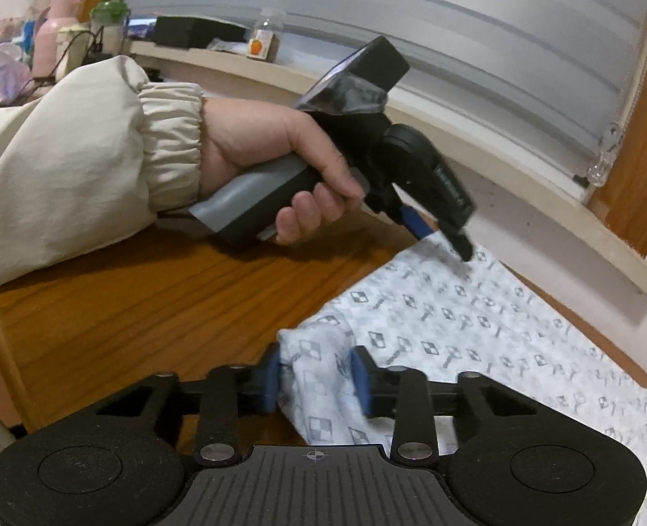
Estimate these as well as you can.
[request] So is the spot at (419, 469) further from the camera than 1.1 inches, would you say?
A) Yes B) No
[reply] A
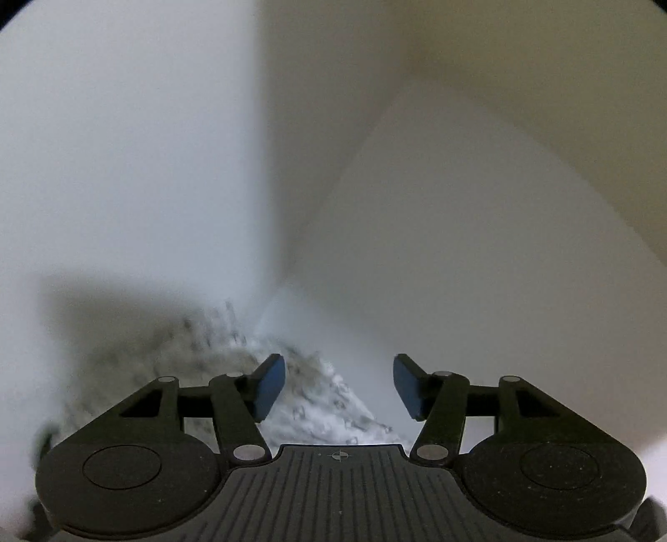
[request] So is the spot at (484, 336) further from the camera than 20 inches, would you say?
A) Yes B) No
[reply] B
